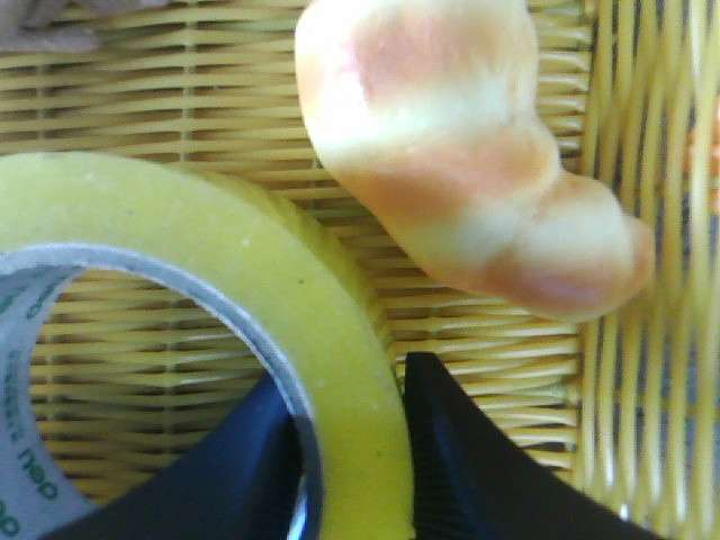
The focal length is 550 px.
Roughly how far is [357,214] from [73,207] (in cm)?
7.2

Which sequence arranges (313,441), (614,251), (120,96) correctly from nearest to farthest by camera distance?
(313,441)
(614,251)
(120,96)

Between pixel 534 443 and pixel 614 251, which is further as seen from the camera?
pixel 534 443

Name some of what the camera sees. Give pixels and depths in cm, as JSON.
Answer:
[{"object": "bread-like toy", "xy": [450, 170], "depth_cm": 10.5}]

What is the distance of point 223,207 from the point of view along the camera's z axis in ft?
0.275

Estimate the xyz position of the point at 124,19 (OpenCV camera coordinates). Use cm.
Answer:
(-5.8, -5.9, 14.0)

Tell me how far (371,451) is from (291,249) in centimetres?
3.5

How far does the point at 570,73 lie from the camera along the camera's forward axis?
0.440 feet

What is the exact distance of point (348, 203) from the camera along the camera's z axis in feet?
0.466

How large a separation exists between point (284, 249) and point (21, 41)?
9.9 cm

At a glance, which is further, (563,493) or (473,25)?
(473,25)

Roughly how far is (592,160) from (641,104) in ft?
0.052

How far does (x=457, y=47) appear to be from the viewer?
0.101 metres

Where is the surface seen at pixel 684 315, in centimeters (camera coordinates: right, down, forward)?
(7.1, 1.3, 12.1)

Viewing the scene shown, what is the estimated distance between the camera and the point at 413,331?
0.473ft

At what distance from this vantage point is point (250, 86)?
14.2 cm

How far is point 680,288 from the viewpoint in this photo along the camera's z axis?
12.2 centimetres

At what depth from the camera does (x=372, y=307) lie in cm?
11.4
